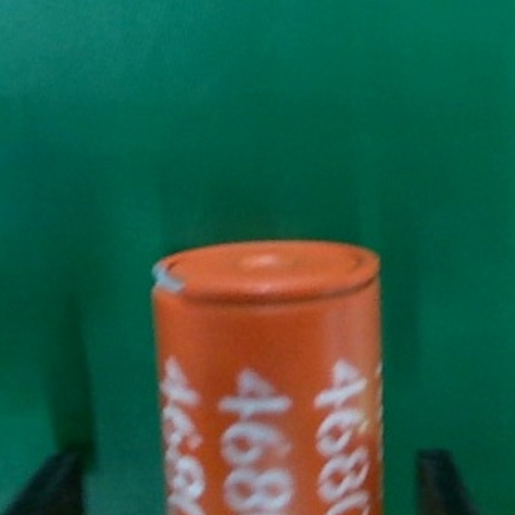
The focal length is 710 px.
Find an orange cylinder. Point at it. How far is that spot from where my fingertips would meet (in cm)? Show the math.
Where the fingertips would meet: pixel (252, 479), depth ≈ 16.4 cm
Orange cylinder: pixel (268, 327), depth ≈ 11.8 cm
Ahead = object depth - fingertip depth = 11.8 - 16.4 = -4.6 cm
Right of the fingertips ≈ 0.6 cm
Down from the fingertips ≈ -4.3 cm
Straight-line distance = √(ahead² + right² + down²) = √((-4.6)² + 0.6² + (-4.3)²) = 6.3 cm
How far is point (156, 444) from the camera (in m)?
0.162
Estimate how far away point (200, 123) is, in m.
0.154
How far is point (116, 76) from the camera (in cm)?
14.9
